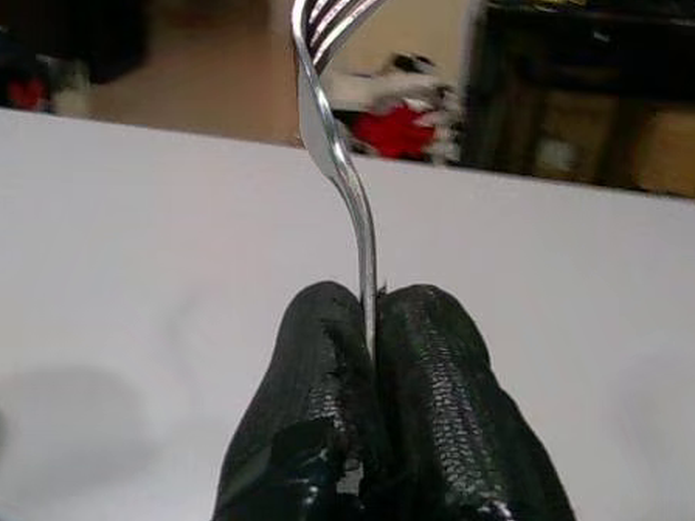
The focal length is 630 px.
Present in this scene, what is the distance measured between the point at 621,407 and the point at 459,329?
0.271m

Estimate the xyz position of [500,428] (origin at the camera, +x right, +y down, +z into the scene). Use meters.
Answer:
(0.016, 0.017, 0.064)

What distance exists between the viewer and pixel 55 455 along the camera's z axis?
0.260m

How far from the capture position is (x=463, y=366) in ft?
0.236

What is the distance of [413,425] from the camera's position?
6.6cm

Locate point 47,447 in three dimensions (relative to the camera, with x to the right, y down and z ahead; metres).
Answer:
(-0.130, 0.081, 0.264)

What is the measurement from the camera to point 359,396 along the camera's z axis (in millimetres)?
65

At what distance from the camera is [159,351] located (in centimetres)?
32.3

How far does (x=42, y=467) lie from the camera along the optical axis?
0.833 ft

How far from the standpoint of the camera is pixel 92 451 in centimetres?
26.4

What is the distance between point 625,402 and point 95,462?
0.254 meters

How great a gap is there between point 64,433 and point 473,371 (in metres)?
0.252

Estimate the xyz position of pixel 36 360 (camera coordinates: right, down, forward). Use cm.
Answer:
(-15.7, 5.1, 30.9)

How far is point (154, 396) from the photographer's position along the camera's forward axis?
296mm

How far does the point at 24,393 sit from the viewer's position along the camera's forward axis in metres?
0.289
